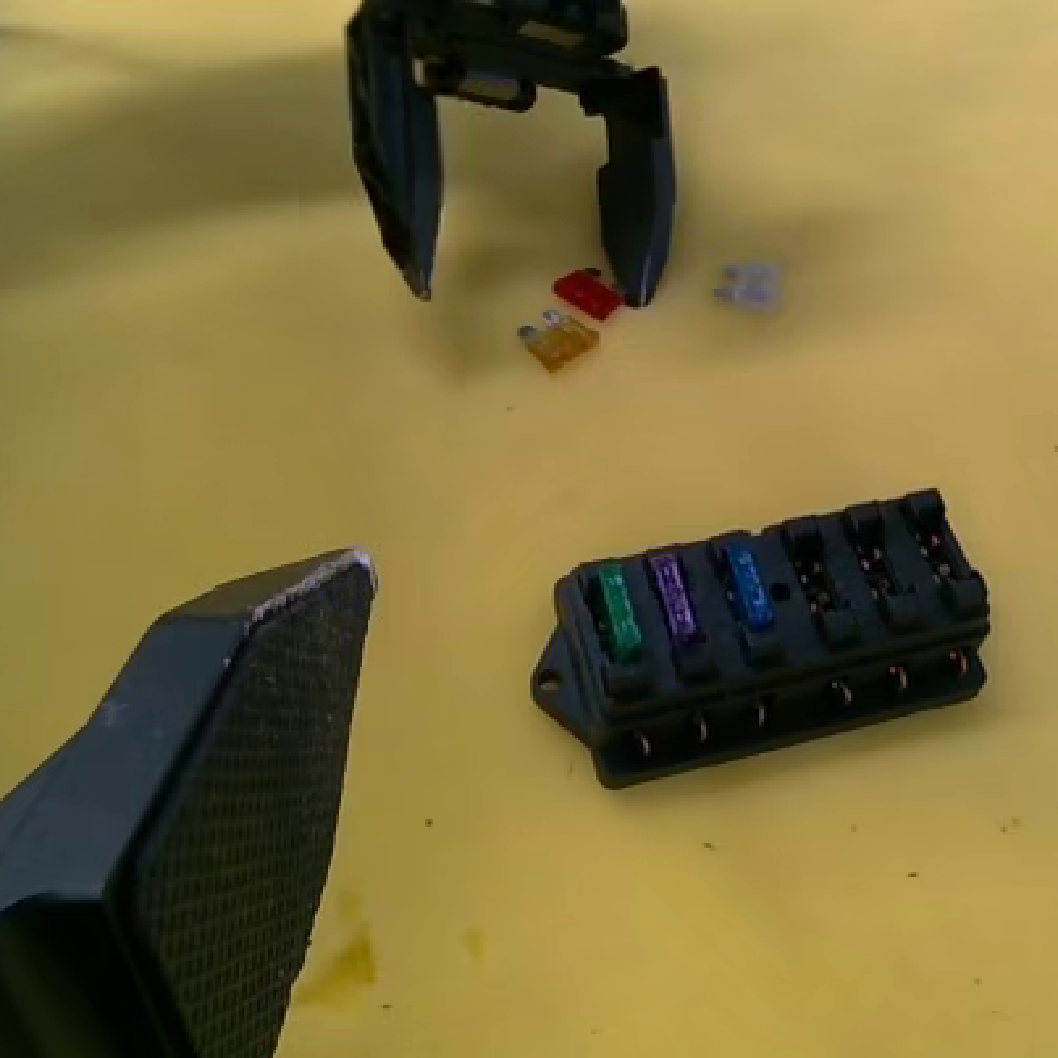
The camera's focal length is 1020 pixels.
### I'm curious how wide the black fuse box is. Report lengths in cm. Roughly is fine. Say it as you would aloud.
Five centimetres.

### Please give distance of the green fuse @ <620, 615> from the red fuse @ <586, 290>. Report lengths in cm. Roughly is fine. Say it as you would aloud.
Thirteen centimetres.

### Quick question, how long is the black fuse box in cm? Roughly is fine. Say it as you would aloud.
Ten centimetres.

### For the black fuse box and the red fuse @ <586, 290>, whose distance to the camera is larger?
The red fuse.

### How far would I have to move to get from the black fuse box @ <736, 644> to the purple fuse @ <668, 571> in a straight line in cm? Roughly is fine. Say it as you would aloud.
Two centimetres.

